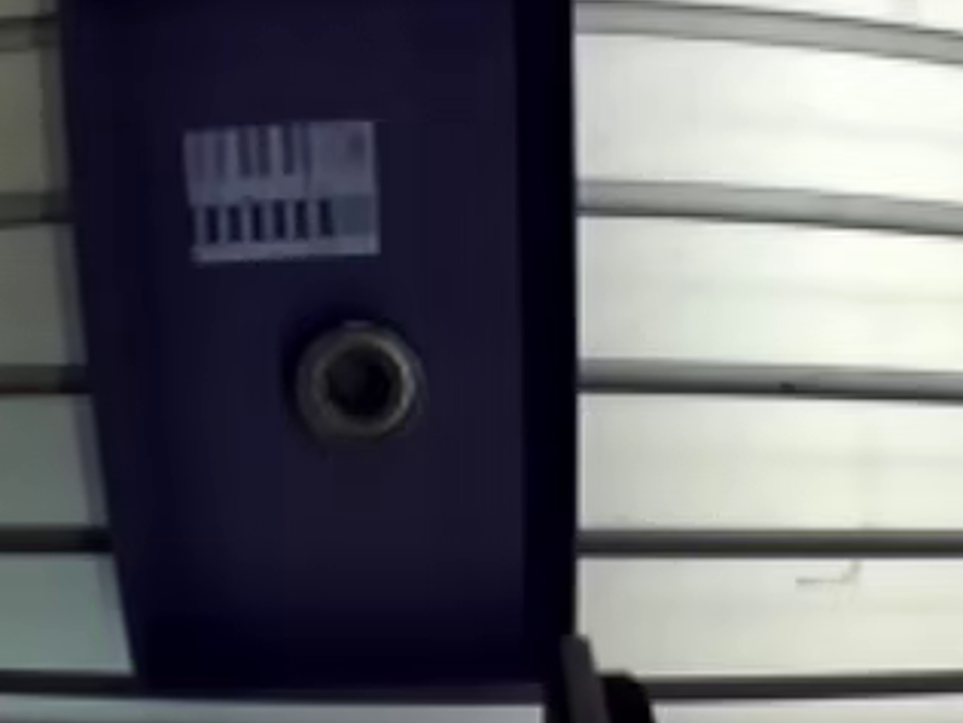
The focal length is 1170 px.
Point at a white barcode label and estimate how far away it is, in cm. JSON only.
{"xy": [281, 178], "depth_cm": 29.5}
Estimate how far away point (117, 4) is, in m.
0.274
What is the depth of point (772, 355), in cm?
32.1
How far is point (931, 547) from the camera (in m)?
0.349
